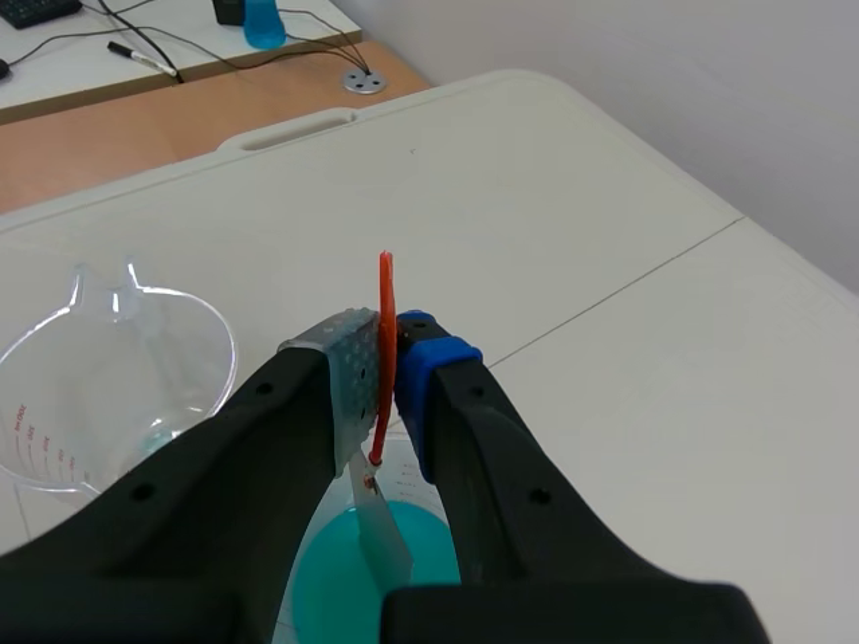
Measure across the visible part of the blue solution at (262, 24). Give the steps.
Physical size ≈ 6.3 cm
Edges: (244, 24), (282, 24)
Size in the image = 282 − 244 = 38 px
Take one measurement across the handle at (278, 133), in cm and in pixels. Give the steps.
Physical size ≈ 12.2 cm
Edges: (223, 150), (356, 111)
Size in the image = √((356 − 223)² + (150 − 111)²) = 139 px
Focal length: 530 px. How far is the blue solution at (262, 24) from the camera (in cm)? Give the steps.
Depth = focal length × physical size / size in the image = 530 × 6.3 / 38 = 87.9 cm
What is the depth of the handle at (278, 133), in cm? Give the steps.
Depth = focal length × physical size / size in the image = 530 × 12.2 / 139 = 46.5 cm
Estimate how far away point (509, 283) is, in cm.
36.5
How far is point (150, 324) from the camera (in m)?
0.242
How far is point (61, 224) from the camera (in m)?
0.351
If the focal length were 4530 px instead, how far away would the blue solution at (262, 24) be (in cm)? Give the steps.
Depth = focal length × physical size / size in the image = 4530 × 6.3 / 38 = 751.0 cm
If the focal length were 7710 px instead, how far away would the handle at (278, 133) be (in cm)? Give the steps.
Depth = focal length × physical size / size in the image = 7710 × 12.2 / 139 = 676.7 cm
